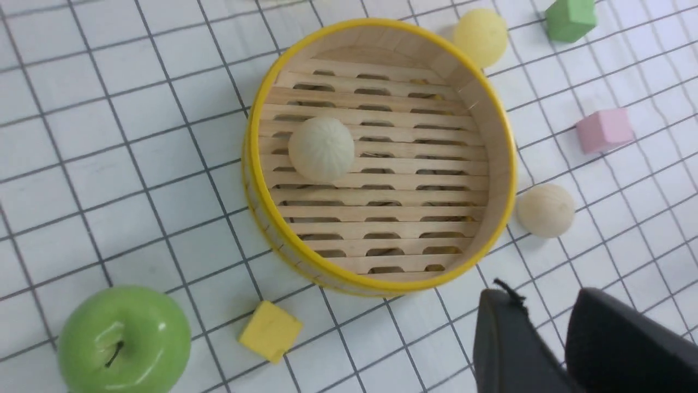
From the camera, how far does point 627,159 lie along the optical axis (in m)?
0.522

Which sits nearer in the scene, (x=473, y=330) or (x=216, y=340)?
(x=216, y=340)

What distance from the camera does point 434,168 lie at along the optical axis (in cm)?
42.5

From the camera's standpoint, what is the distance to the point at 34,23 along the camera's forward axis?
37.7cm

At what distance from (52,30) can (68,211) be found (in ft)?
0.465

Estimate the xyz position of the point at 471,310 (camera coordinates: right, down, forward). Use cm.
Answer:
(10.7, 9.6, 43.9)

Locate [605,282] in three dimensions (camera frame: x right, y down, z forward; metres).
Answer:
(0.249, 0.078, 0.485)

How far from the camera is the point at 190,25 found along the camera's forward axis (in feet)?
1.354

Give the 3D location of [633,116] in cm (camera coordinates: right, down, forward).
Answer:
(30.5, -9.3, 53.5)

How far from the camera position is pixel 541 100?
1.657ft

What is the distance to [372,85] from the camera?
1.385ft

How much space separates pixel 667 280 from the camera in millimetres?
506

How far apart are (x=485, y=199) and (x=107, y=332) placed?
1.007 feet

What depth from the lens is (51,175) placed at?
36.4 centimetres

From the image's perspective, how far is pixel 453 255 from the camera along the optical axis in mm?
412

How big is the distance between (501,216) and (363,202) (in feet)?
0.368

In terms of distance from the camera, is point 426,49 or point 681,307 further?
point 681,307

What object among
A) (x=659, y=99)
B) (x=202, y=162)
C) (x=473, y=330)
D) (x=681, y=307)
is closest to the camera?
(x=202, y=162)

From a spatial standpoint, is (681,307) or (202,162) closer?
(202,162)

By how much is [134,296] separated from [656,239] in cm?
49.5

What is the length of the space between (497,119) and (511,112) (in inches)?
3.41

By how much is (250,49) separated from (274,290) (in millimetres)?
206

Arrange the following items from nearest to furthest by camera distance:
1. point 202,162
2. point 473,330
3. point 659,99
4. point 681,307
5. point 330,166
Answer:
1. point 330,166
2. point 202,162
3. point 473,330
4. point 681,307
5. point 659,99
